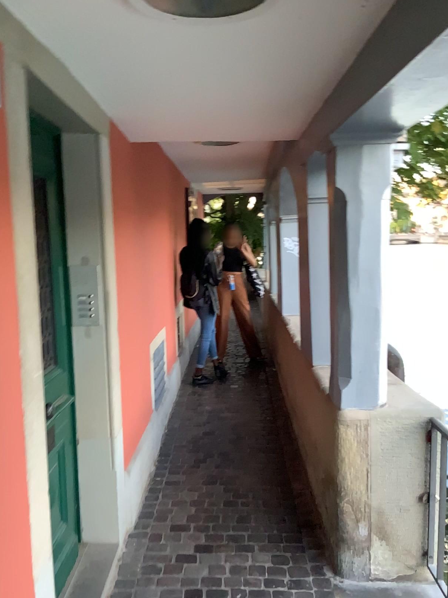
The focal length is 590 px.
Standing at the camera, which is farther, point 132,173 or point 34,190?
point 132,173

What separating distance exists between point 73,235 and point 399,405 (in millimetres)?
1587

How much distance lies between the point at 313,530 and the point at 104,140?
215cm

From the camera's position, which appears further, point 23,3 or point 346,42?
point 346,42

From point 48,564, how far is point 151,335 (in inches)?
90.5

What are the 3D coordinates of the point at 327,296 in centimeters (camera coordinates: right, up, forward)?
(44, 1, 252)

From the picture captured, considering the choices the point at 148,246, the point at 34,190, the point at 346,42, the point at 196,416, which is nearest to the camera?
the point at 346,42

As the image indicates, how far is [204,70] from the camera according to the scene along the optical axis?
200cm

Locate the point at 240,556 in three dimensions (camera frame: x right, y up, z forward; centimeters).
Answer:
(8, -121, 277)

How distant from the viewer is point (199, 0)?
1467 millimetres

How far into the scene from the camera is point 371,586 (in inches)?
99.3

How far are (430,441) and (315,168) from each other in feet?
4.70

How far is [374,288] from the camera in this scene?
2501 millimetres

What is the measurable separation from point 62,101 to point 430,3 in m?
1.32

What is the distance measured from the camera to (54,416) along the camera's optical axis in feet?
8.30

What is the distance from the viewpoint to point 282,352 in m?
4.06

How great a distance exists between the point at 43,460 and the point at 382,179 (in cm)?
169

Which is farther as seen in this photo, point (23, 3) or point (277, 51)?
point (277, 51)

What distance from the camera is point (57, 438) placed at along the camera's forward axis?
8.47 feet

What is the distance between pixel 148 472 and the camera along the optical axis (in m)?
3.72

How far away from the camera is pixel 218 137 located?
321 cm

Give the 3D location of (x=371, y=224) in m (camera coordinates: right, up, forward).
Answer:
(0.61, 0.31, 2.46)

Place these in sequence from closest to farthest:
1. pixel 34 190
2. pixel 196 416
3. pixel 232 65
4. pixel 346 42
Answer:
1. pixel 346 42
2. pixel 232 65
3. pixel 34 190
4. pixel 196 416
